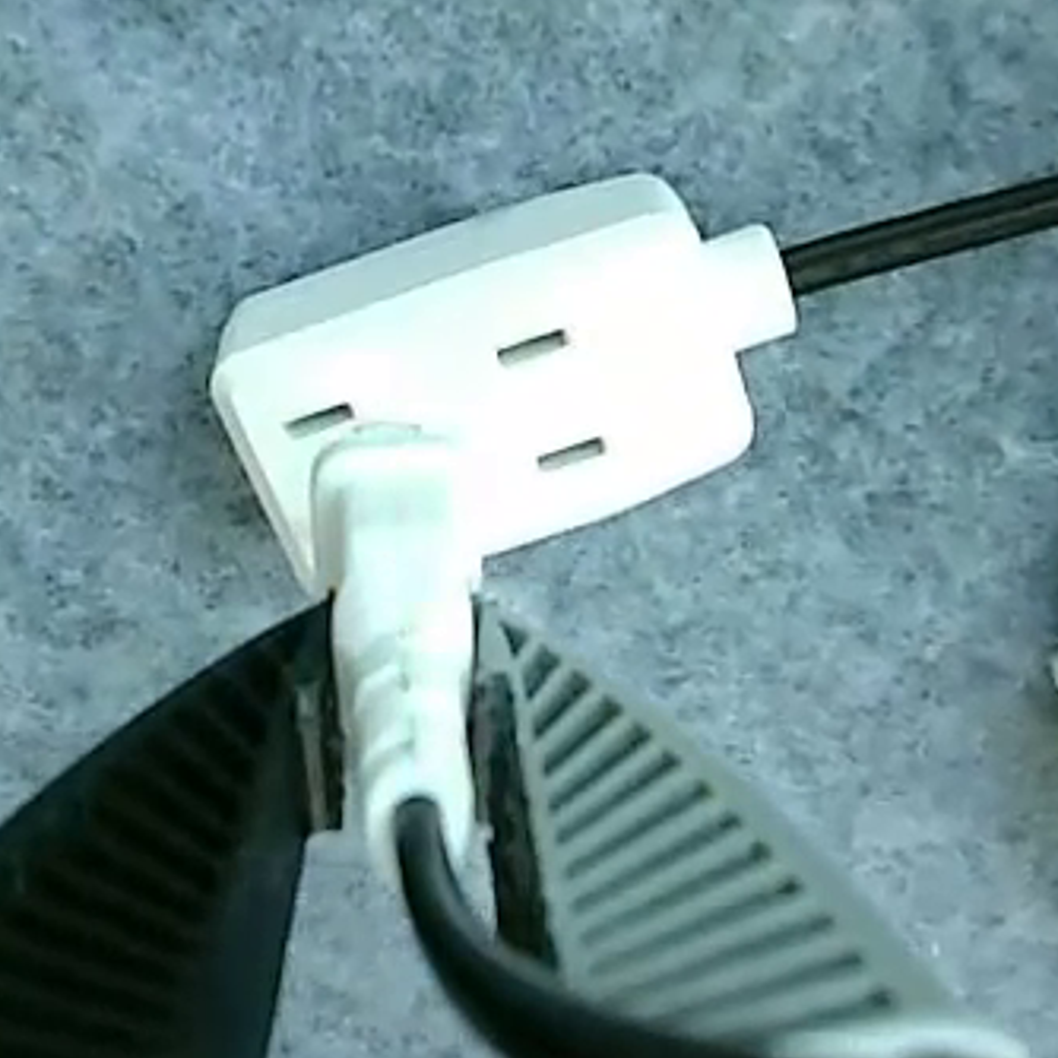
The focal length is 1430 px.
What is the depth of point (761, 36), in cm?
14.4
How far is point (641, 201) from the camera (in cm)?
14.0
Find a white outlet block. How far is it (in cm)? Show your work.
Pixel: (511, 375)
Edges: (461, 224), (563, 530)
Size in pixels = √((563 - 461)² + (530 - 224)²) = 323 px
Actual size ≈ 3.3 cm
Distance from the camera = focal length · actual size / size in pixels = 1430 · 3.3 / 323 = 14.6 cm
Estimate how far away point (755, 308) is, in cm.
14.1
